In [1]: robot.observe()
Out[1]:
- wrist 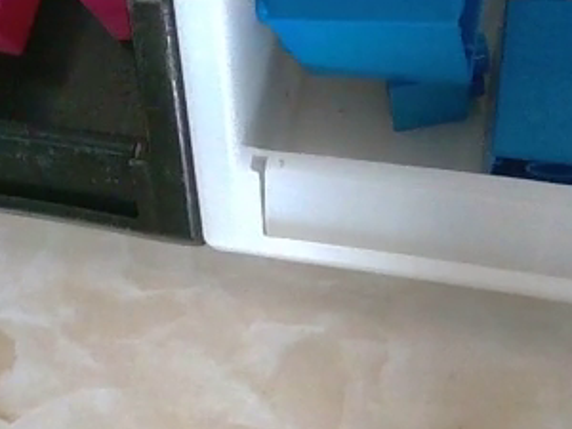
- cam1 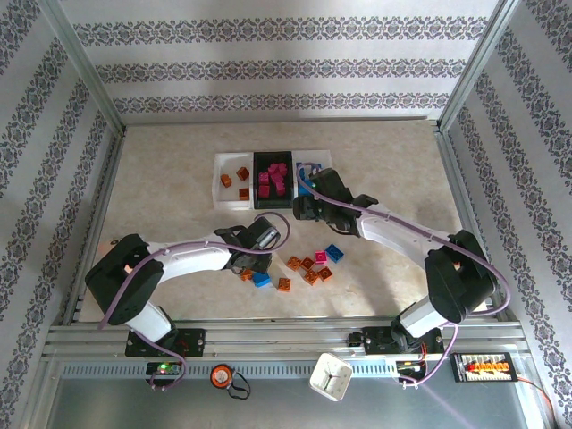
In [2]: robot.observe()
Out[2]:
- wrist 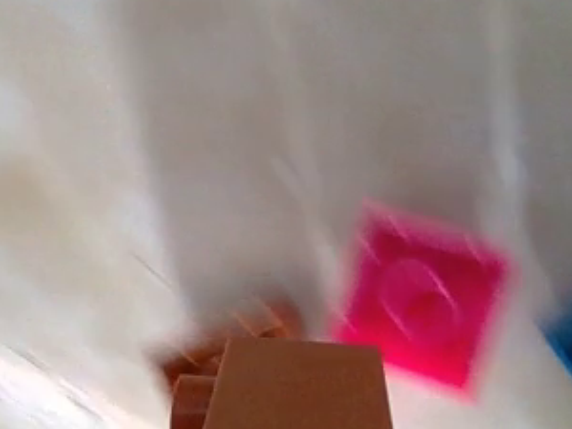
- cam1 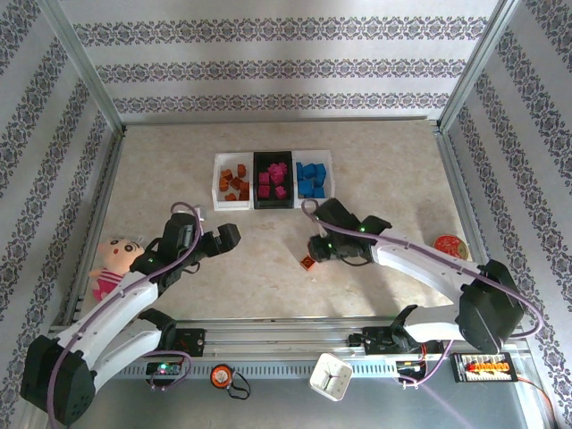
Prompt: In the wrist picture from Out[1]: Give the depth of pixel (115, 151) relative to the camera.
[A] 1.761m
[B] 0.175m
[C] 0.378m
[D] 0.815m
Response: [B]

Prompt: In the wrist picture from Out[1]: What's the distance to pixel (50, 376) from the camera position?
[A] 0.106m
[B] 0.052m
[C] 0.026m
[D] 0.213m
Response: [D]

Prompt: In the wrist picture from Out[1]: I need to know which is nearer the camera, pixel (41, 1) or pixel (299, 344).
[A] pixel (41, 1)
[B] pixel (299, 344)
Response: [B]

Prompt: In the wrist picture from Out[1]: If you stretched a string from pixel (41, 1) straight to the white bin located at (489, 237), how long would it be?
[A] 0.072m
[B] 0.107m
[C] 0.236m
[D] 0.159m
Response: [D]

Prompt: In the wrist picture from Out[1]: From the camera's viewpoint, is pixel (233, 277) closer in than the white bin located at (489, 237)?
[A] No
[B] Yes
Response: [A]

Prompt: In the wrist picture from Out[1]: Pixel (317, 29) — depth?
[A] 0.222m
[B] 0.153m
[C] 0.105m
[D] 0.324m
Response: [B]

